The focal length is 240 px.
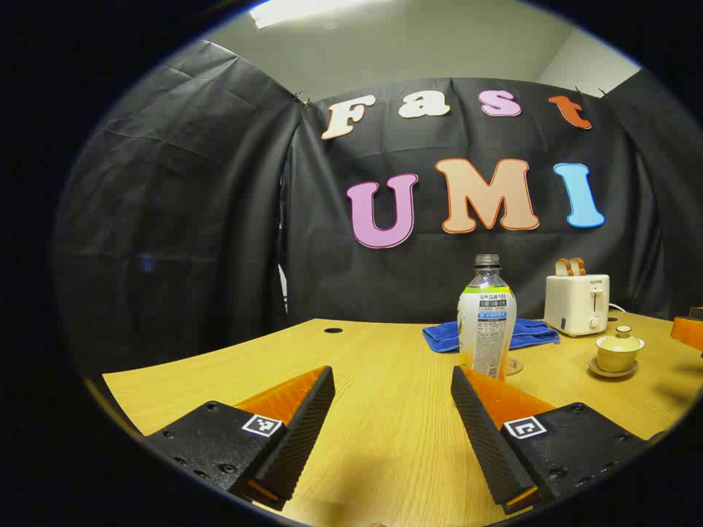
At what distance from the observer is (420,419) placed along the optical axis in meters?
0.196

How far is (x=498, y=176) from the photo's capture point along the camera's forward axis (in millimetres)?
634

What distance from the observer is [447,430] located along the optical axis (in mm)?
165

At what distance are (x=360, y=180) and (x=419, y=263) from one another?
0.442 metres

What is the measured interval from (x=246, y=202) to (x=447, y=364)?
2.593 ft

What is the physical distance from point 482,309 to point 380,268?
0.628 meters

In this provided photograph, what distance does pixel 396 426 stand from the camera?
7.44 inches

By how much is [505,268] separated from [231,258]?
867 millimetres

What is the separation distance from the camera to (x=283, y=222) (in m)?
0.839

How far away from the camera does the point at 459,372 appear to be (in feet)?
0.407

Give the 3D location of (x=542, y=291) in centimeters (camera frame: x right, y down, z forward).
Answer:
(60.9, 10.4, 56.5)

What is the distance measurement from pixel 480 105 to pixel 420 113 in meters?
0.273

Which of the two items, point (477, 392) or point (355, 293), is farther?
point (355, 293)

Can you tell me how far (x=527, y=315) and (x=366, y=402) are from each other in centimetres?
63.7

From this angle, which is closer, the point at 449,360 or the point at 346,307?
the point at 449,360

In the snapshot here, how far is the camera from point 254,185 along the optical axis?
0.762 metres

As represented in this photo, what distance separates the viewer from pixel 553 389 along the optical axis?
17.5 centimetres

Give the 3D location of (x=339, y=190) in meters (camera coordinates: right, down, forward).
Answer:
(-0.057, -0.330, 0.902)

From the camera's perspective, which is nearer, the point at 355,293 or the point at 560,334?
the point at 560,334

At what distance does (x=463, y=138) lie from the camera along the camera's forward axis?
2.306ft

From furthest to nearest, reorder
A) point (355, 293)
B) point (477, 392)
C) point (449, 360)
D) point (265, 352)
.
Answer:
point (355, 293)
point (265, 352)
point (449, 360)
point (477, 392)

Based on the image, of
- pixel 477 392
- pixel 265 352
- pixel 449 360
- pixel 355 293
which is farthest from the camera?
pixel 355 293

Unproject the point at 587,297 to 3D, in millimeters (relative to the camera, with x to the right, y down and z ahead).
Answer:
(502, 84, 307)
